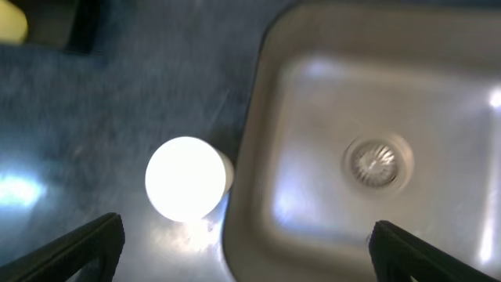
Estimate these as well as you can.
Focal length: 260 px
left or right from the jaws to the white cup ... Left.
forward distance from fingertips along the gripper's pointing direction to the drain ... 17 cm.
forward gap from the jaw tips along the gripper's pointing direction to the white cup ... 11 cm.
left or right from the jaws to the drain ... Right.
